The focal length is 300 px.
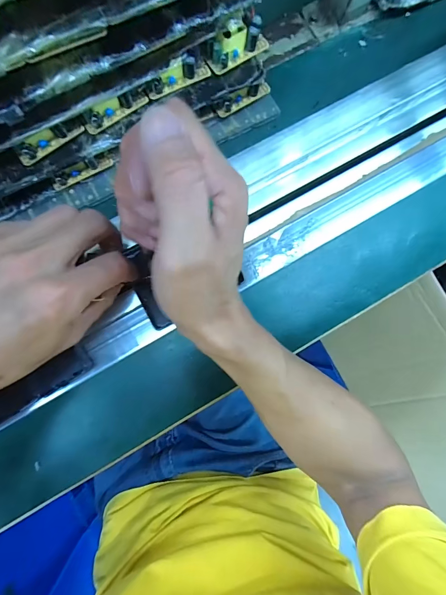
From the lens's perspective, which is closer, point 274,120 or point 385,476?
point 385,476

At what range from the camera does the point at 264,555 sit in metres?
0.312

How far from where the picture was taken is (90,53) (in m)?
0.229

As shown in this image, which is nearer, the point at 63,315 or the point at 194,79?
the point at 63,315

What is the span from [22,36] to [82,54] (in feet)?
0.130

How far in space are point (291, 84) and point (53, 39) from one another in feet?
0.835

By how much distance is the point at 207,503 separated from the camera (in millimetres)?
362

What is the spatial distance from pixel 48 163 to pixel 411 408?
56.4cm

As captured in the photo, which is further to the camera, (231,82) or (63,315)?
(231,82)

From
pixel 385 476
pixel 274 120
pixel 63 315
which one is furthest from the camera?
pixel 274 120

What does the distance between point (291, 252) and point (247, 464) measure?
29.7cm

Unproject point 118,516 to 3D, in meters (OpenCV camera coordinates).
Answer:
(-0.137, 0.288, 0.398)

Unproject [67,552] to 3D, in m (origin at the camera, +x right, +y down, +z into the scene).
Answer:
(-0.266, 0.438, 0.519)

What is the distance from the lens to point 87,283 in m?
0.176

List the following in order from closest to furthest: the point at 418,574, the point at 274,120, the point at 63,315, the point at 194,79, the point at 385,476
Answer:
the point at 63,315
the point at 418,574
the point at 385,476
the point at 194,79
the point at 274,120

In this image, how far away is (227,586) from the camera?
0.961 feet

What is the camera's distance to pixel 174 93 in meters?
0.292

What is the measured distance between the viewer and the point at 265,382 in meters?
0.218

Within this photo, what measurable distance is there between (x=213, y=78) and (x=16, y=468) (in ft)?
1.422

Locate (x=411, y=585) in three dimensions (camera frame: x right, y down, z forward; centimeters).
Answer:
(11.7, 17.8, 18.7)

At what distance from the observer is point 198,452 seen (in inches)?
16.11

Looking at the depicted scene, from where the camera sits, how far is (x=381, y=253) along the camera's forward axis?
0.343 metres

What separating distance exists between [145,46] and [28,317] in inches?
8.79
